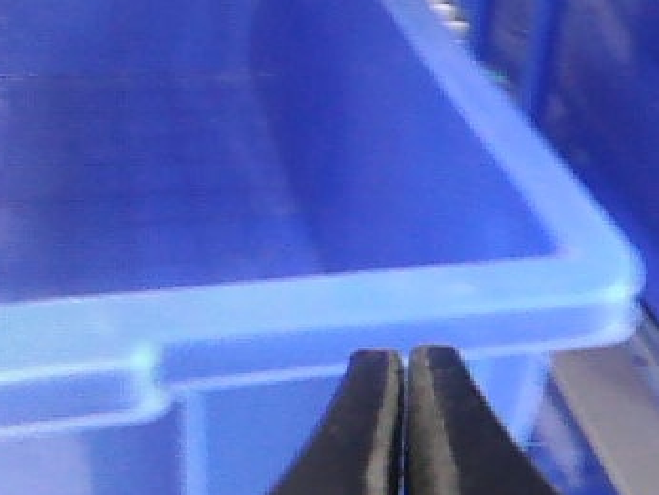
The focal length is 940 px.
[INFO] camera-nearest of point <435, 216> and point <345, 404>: Point <345, 404>
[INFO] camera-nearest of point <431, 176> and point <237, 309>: Point <237, 309>
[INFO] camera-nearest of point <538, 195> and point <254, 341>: Point <254, 341>
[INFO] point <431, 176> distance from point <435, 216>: 1.3 centimeters
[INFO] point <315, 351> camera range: 19.7 centimeters
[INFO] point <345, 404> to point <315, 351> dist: 9.7 centimeters
